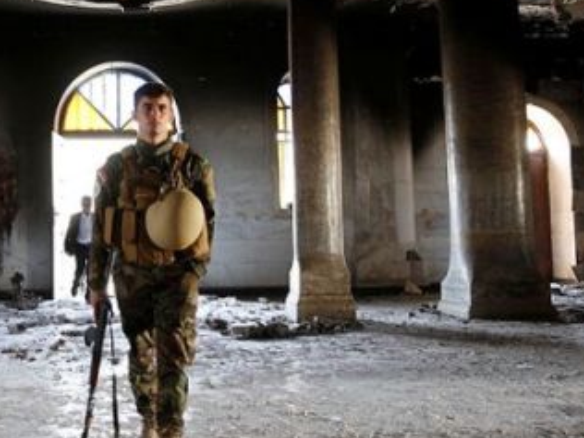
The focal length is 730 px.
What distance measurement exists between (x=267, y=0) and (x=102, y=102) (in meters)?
3.72

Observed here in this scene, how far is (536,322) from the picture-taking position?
9800 mm

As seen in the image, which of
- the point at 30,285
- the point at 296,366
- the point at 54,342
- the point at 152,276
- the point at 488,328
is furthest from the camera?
the point at 30,285

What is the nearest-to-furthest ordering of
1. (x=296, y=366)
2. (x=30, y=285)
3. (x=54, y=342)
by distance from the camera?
(x=296, y=366) < (x=54, y=342) < (x=30, y=285)

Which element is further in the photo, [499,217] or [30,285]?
[30,285]

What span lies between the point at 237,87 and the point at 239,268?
138 inches

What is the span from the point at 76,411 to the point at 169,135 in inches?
72.6

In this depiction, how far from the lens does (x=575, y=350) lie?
741 centimetres

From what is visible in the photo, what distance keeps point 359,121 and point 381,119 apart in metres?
0.47

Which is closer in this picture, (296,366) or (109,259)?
(109,259)

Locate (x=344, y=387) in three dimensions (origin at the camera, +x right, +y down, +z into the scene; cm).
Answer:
(34, 116, 536)

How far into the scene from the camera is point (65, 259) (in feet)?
44.8

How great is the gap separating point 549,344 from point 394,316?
2.82 m

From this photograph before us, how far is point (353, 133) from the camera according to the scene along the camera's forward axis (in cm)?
1466

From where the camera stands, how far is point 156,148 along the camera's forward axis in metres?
3.52

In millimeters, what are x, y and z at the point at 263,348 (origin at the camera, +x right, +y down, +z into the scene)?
(-301, 1244, 7310)

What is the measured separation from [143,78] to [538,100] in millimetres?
8234

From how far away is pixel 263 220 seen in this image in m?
14.2

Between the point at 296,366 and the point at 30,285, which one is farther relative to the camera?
the point at 30,285

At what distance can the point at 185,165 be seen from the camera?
3516 millimetres

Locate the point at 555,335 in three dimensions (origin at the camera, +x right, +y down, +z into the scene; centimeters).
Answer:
(271, 120, 851)

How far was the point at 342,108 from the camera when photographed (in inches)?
579

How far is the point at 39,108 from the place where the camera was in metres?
13.2
